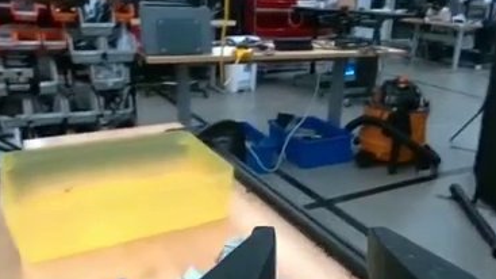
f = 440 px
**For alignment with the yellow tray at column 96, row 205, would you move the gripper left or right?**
Left.

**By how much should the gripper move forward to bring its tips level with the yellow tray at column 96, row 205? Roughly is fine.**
13 in.

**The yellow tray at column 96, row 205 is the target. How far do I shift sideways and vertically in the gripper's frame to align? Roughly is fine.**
Left by 8 in, then down by 6 in.

